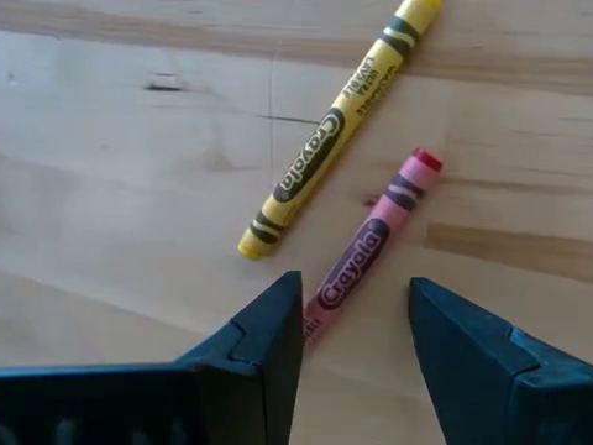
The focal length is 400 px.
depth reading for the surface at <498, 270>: 0.093 metres
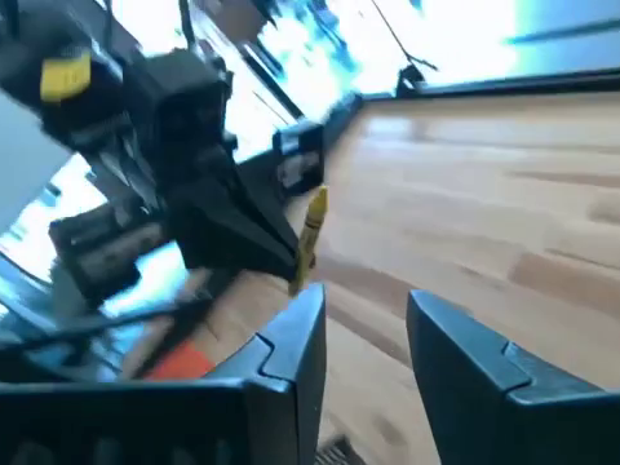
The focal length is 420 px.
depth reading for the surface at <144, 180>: 0.267 metres
